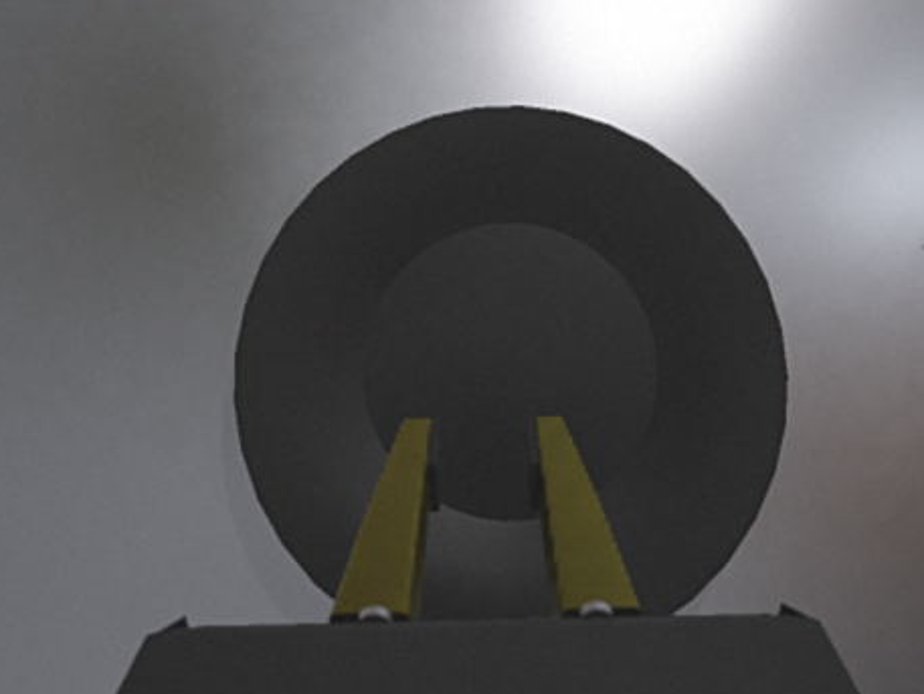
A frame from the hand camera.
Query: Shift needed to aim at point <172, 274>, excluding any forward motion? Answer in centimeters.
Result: 12.1 centimetres left, then 0.1 centimetres up
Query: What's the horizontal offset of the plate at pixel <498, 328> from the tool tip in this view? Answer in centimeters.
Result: 0.6 centimetres right
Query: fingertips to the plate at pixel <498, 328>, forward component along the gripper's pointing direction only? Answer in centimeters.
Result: about 8.7 centimetres
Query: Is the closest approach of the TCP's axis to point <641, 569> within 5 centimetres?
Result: no
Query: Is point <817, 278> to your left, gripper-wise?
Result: no
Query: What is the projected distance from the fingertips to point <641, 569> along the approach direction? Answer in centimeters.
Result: about 3.1 centimetres
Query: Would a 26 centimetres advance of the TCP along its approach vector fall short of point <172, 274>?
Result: no
